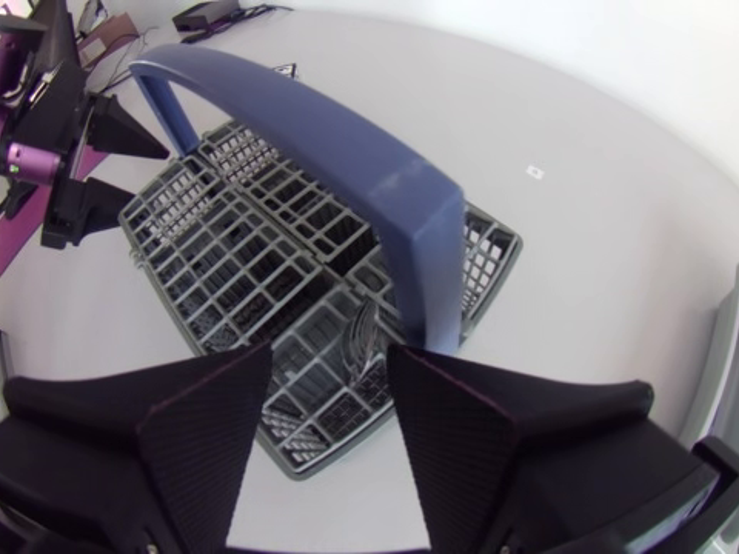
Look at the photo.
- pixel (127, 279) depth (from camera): 320 millimetres.
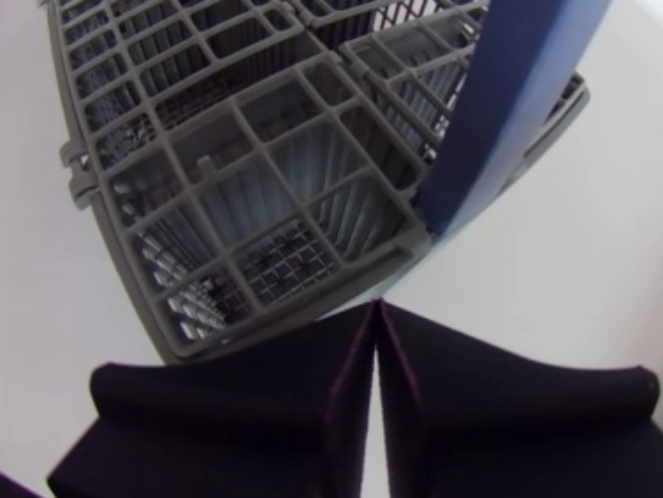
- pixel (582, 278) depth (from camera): 214 millimetres.
